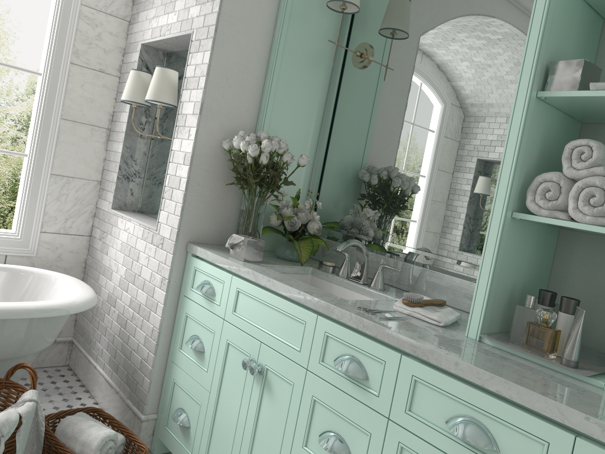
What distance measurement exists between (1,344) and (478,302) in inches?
83.6

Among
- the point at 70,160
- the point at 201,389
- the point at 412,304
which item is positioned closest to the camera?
the point at 412,304

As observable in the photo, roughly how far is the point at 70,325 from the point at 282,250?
1817mm

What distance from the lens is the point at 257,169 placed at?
2.60 m

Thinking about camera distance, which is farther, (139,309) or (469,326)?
(139,309)

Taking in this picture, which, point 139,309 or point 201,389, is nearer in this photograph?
point 201,389

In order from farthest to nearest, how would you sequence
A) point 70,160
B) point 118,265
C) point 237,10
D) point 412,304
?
point 70,160 > point 118,265 > point 237,10 > point 412,304

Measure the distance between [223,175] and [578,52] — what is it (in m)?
1.75

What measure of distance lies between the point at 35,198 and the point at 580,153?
3.12 m

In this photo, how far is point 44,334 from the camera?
2599 mm

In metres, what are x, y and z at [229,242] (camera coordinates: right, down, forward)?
(-0.35, 0.18, 2.53)

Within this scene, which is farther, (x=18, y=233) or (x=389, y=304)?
(x=18, y=233)

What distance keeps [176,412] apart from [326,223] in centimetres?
127

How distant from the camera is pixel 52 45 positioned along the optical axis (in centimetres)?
330

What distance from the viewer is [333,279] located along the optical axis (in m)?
2.60

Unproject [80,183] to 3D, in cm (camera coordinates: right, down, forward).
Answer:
(-150, -14, 354)

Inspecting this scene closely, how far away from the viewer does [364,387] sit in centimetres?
175

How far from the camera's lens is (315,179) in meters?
3.13

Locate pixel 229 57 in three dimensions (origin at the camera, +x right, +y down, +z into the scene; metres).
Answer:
(-0.38, -0.77, 2.75)

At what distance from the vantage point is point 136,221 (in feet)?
10.2

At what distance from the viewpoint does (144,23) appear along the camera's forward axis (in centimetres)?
339

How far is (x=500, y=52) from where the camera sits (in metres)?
2.33

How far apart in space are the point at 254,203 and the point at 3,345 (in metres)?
1.35
